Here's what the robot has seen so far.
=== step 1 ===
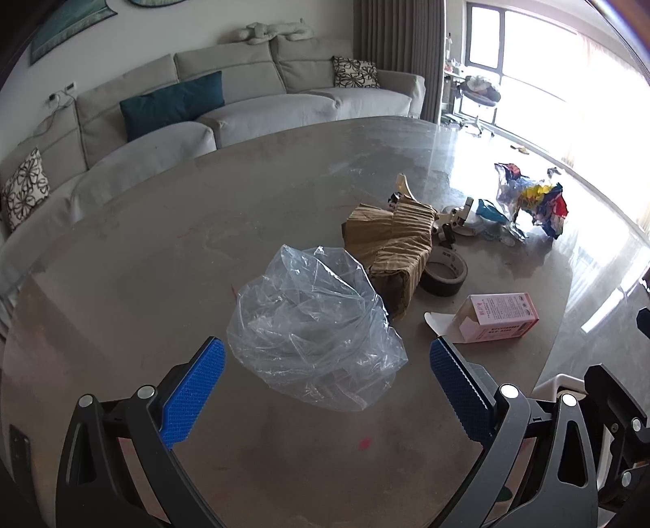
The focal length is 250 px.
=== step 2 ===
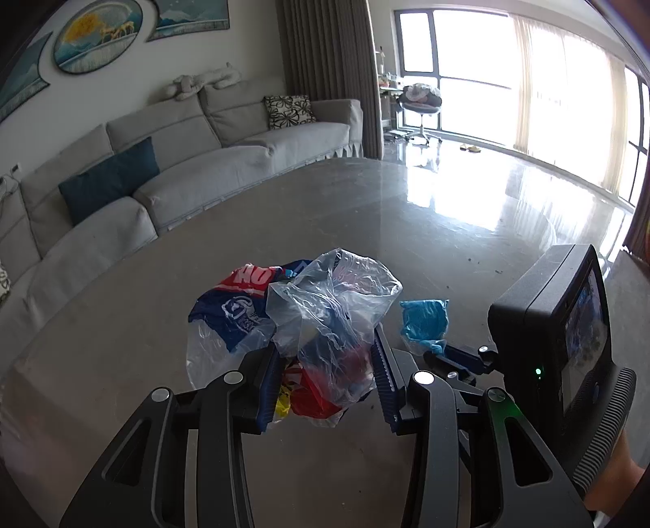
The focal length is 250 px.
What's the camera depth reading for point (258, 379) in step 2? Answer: approximately 3.0 inches
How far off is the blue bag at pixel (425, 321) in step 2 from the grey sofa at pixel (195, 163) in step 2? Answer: approximately 54.2 inches
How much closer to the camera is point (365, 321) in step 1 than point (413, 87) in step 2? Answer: 90.8 inches
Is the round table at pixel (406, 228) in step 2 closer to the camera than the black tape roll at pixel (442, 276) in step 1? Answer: nope
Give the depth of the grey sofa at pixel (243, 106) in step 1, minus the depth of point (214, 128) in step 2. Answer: -14.2 inches
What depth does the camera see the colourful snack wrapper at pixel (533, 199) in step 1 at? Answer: approximately 9.0 inches
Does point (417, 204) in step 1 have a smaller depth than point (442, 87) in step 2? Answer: yep
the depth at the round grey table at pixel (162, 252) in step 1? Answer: approximately 9.9 inches
